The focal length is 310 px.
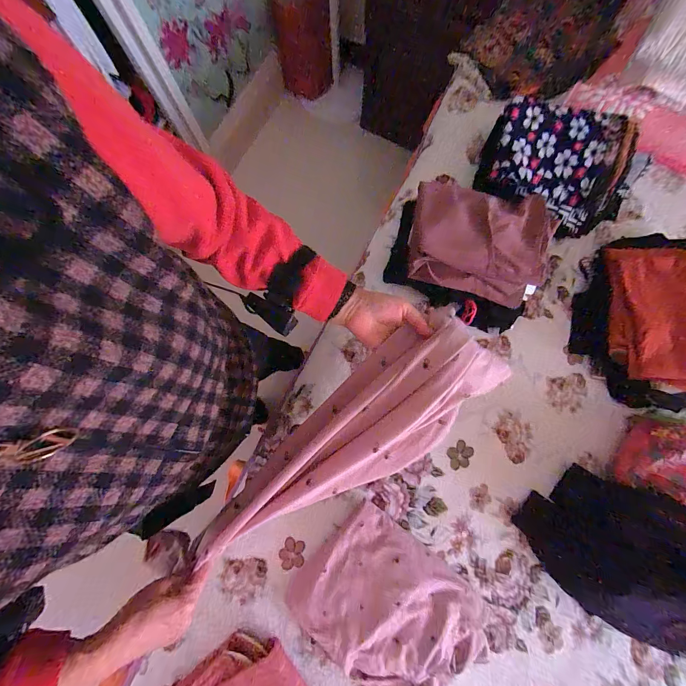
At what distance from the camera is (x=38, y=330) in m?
0.151

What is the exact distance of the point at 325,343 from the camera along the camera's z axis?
72.1cm

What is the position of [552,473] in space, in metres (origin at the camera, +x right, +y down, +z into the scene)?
(0.439, 0.273, 0.644)

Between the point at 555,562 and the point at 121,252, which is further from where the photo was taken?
the point at 555,562

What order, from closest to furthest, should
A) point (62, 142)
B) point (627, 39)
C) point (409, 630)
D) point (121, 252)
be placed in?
point (62, 142) < point (121, 252) < point (409, 630) < point (627, 39)

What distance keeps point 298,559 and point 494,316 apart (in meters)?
0.648

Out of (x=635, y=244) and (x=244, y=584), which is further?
(x=635, y=244)

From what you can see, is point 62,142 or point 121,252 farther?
point 121,252

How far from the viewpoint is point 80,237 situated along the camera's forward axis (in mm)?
170

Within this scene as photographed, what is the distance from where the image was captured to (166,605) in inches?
13.28

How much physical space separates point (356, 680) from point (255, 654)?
190 mm

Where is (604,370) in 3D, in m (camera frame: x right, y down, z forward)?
(0.573, 0.061, 0.671)

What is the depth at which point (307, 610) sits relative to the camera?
563 millimetres

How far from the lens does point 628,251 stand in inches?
26.74

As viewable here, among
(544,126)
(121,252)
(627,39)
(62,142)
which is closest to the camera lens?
(62,142)

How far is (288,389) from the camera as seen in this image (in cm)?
70.4

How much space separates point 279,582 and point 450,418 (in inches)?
18.96

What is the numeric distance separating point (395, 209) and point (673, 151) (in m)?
0.690

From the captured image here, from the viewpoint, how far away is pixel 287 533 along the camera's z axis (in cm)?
61.9

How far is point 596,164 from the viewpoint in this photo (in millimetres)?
639

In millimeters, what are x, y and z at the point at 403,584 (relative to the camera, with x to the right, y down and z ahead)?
(112, 447, 566)

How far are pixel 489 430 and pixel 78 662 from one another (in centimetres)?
68.3

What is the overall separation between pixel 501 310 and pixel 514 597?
57.4 cm
